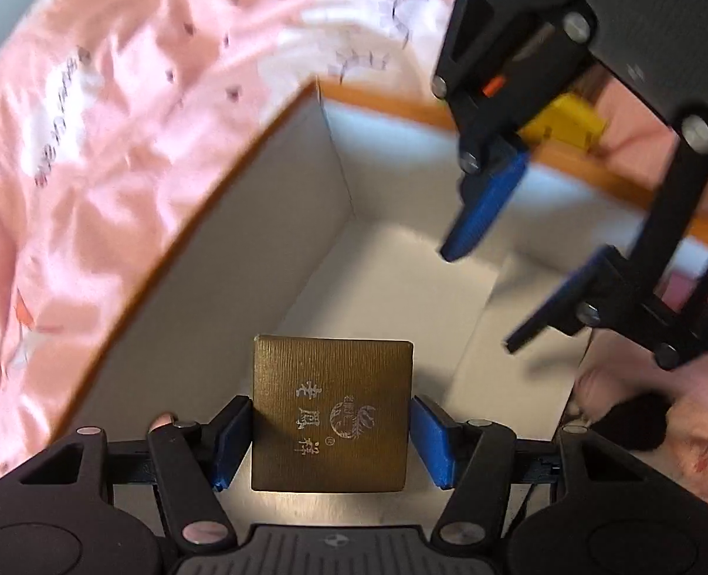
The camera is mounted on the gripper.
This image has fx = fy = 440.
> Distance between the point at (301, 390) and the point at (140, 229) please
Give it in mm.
253
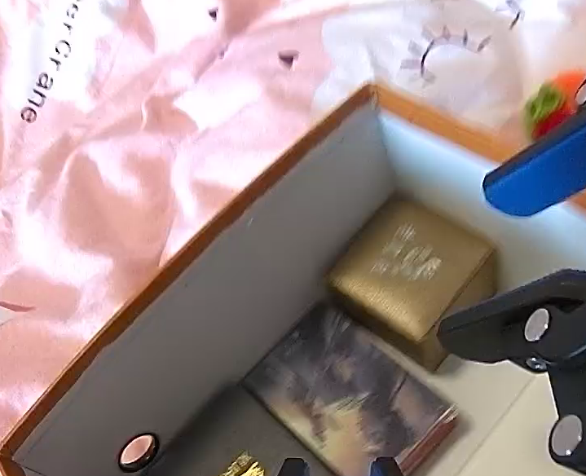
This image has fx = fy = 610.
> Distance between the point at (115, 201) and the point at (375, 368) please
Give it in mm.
231
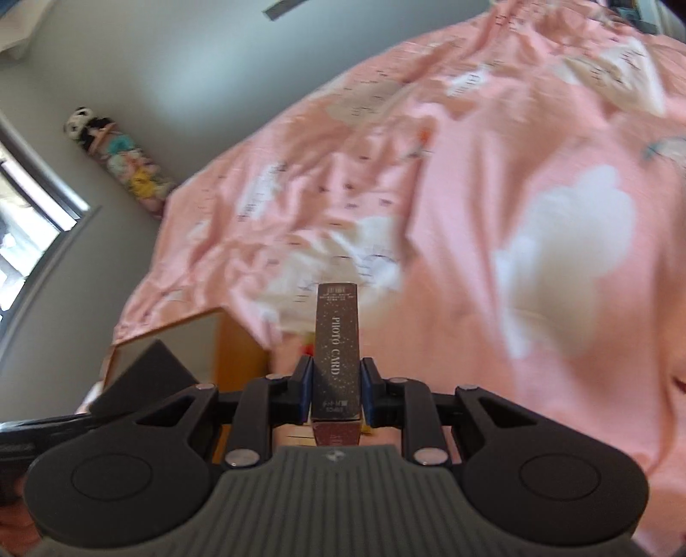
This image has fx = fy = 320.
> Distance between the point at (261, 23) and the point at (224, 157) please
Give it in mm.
1053
